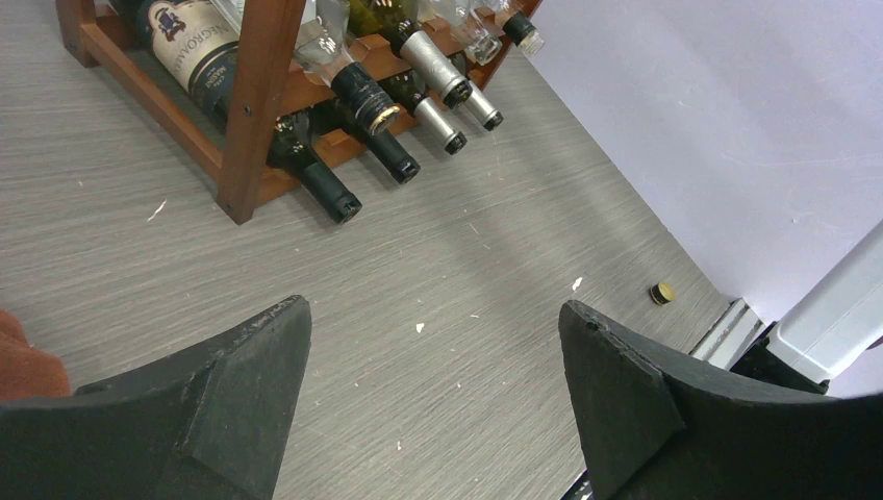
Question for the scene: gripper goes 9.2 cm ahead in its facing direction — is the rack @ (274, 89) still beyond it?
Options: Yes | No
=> Yes
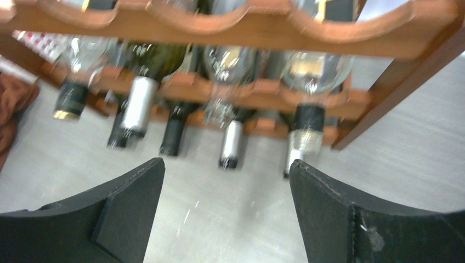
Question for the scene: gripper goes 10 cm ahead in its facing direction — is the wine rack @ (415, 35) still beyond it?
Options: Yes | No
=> No
